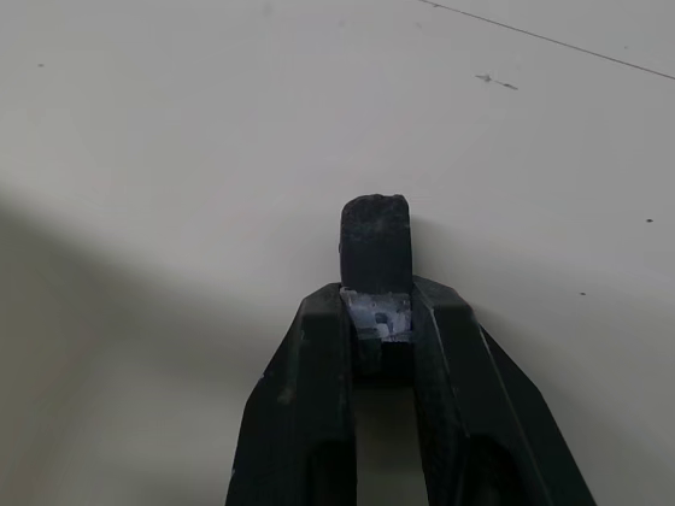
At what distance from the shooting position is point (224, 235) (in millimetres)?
112

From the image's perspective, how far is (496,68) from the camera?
0.139 metres

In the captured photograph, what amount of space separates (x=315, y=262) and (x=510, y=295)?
44mm

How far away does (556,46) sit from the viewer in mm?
143

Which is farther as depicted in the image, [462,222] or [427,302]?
[462,222]

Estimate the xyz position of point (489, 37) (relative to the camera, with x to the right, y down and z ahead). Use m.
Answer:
(0.047, -0.066, 0.144)

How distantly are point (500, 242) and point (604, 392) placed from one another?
3.7 cm

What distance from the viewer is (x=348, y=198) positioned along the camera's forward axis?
116mm

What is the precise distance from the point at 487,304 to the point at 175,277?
70mm

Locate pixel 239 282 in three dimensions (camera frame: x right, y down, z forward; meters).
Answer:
(-0.022, 0.007, 0.107)

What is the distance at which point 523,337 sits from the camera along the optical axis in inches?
3.90

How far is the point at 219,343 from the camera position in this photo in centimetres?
10.1

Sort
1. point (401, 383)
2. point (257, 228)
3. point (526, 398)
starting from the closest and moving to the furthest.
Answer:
point (526, 398), point (401, 383), point (257, 228)

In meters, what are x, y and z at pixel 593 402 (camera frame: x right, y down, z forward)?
(0.049, 0.029, 0.092)

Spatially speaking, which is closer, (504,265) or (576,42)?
(504,265)

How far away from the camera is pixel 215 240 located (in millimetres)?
112

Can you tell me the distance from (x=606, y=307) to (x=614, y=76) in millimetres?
77

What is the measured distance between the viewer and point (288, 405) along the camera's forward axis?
0.211 ft

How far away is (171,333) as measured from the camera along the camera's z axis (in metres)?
0.103

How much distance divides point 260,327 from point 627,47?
0.137 meters

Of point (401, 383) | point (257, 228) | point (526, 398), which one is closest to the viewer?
point (526, 398)

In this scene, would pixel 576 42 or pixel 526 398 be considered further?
pixel 576 42

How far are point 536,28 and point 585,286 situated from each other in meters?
0.089
